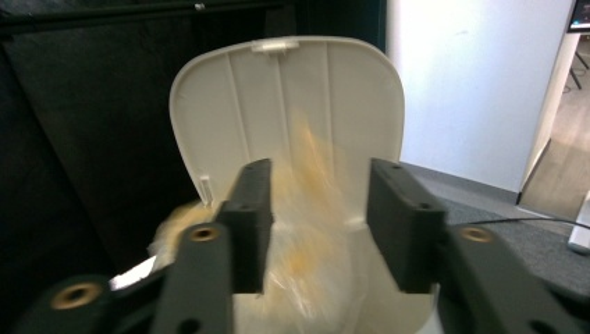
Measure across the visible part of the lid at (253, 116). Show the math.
True size ≈ 17.2 cm
Edge pixels: (170, 107), (401, 134)
Size in pixels = √((401 - 170)² + (134 - 107)²) = 233 px
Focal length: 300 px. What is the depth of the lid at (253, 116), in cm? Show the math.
Distance from the camera = focal length × true size / size in pixels = 300 × 17.2 / 233 = 22.1 cm
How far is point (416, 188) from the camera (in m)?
0.09
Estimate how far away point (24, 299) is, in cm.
96.5
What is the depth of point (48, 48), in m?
0.82
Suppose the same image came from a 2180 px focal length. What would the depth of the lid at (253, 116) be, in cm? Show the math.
Distance from the camera = focal length × true size / size in pixels = 2180 × 17.2 / 233 = 160.9 cm
